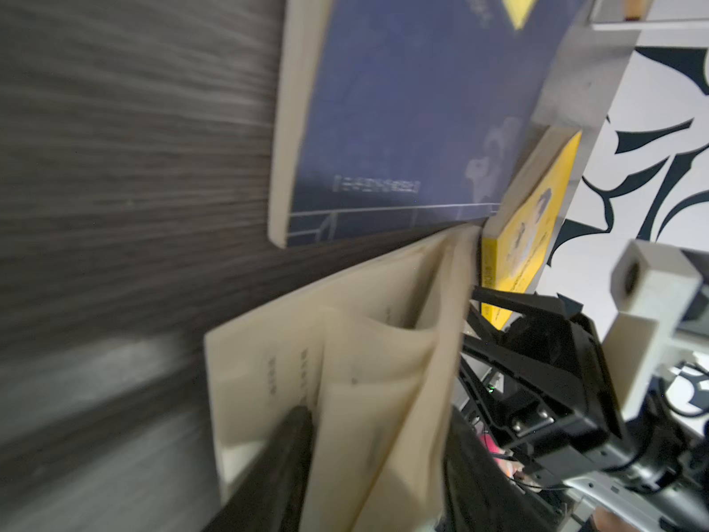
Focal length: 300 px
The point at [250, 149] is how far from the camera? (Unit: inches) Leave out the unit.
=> 3.0
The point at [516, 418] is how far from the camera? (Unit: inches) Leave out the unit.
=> 7.3
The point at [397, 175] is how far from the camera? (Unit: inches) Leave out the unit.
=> 4.2
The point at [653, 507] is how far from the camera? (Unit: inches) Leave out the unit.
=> 7.4
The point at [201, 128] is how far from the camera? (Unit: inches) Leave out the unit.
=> 2.6
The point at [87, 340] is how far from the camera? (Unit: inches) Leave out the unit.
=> 2.7
